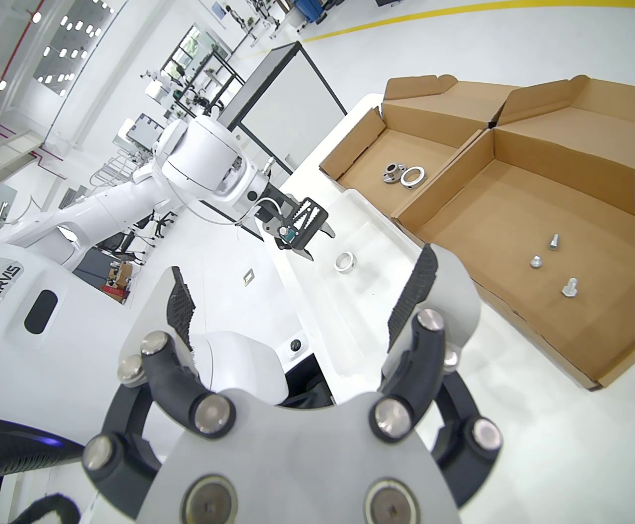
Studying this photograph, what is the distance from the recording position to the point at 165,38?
4512mm

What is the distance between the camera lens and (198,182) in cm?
32.6

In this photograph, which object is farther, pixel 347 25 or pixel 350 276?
pixel 347 25

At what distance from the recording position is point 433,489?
0.046m

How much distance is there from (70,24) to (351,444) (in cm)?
717.7

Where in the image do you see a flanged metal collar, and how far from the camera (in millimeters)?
[386,177], 546 millimeters

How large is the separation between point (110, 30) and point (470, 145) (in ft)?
22.416

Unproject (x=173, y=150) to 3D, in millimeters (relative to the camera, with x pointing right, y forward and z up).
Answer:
(-174, 316, 138)

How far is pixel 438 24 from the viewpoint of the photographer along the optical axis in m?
1.834

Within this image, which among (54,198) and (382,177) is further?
(54,198)

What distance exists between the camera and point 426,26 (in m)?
1.943

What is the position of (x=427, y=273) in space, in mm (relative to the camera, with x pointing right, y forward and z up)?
(45, 86, -7)

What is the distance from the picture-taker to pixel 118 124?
16.209 ft

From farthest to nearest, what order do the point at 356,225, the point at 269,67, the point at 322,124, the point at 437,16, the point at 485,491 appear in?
the point at 437,16, the point at 322,124, the point at 269,67, the point at 356,225, the point at 485,491

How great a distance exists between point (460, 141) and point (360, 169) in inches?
9.48

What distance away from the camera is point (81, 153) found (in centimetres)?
496.9

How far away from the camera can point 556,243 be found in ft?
0.955

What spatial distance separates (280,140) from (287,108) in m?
0.127
